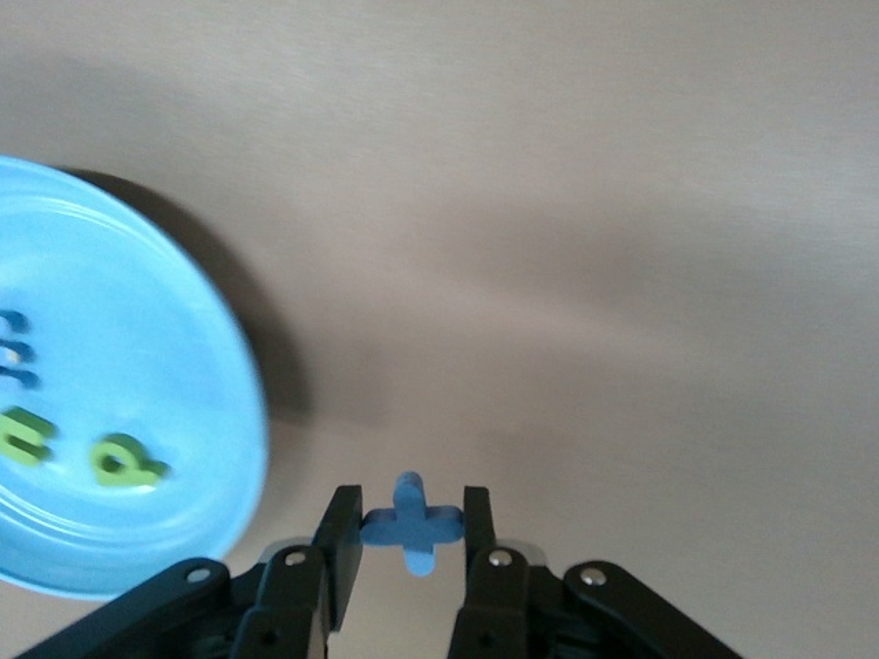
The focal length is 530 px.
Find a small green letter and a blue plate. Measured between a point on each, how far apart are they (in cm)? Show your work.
Small green letter: at (120, 460), depth ≈ 24.8 cm
Blue plate: at (129, 380), depth ≈ 23.6 cm
Offset in the image plane ≈ 4.0 cm
Depth offset = 24.8 - 23.6 = 1.2 cm
Distance = √(offset in the image plane² + depth offset²) = √(4.0² + 1.2²) = 4.2 cm
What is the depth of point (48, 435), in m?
0.24
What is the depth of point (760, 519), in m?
0.23
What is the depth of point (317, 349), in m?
0.23
